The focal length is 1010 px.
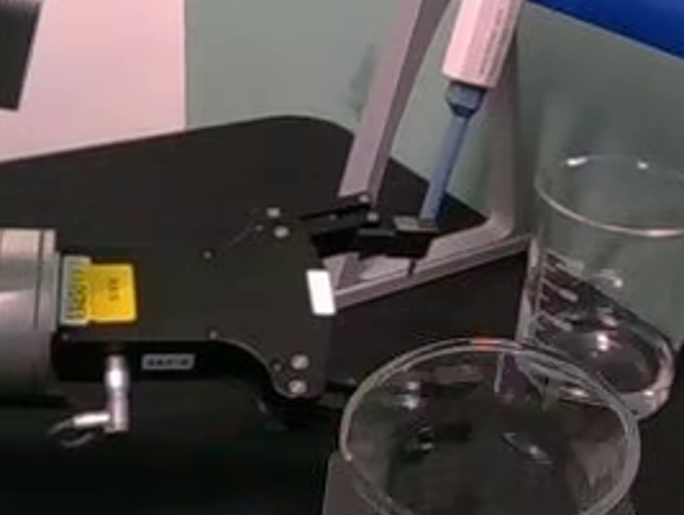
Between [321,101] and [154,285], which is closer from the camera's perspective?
[154,285]

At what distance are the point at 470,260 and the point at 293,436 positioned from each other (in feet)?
0.674

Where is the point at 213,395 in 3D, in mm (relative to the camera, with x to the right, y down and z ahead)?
(-63, 69, 523)

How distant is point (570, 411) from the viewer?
0.563ft

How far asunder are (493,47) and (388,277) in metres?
0.185

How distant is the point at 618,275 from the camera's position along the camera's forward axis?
478mm

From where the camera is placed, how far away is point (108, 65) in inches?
42.33

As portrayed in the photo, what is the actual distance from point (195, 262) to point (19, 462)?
164 mm

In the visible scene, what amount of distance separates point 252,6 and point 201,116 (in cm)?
19.2

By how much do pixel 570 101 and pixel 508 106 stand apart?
4.5cm

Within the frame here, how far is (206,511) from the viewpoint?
0.454m

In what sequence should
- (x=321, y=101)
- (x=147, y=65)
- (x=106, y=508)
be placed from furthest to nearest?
(x=147, y=65)
(x=321, y=101)
(x=106, y=508)

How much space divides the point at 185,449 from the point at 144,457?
1.9 centimetres

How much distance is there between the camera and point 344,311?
23.75 inches

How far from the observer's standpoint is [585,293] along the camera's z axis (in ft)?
1.603

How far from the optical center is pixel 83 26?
3.420ft

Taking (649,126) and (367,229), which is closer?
(367,229)

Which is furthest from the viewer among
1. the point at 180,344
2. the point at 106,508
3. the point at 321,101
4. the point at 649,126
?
the point at 321,101

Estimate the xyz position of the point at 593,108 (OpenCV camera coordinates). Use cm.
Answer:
(15.7, -9.3, 61.7)

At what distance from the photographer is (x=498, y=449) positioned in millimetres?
178

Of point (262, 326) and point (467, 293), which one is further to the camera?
point (467, 293)

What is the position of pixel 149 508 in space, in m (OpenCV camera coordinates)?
(-0.082, 0.107, 0.454)

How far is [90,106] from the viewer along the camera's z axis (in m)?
1.089
